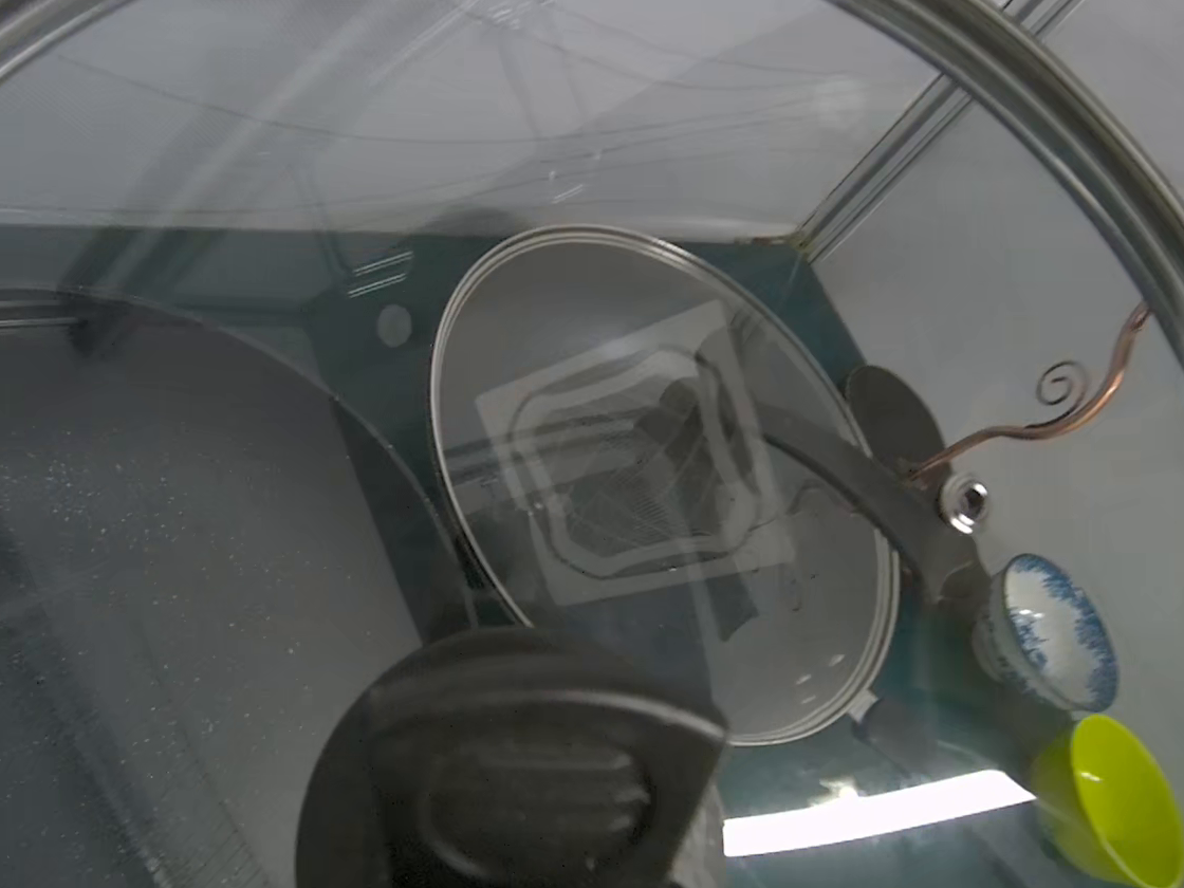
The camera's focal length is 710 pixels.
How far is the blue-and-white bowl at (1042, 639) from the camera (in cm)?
54.8
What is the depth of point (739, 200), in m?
0.65
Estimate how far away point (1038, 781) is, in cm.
52.7
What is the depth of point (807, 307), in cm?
69.7
